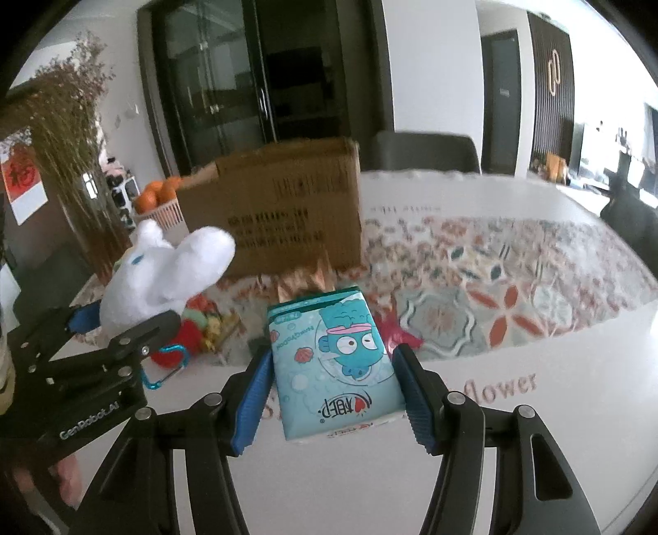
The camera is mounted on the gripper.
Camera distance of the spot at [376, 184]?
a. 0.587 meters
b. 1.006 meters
a
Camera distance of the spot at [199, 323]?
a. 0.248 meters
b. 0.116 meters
a
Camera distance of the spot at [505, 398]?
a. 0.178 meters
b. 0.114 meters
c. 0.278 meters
a
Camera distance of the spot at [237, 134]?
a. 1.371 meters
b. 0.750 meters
a
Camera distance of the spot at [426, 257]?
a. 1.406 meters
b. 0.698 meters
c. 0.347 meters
c
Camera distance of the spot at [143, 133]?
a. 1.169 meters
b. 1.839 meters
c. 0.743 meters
a
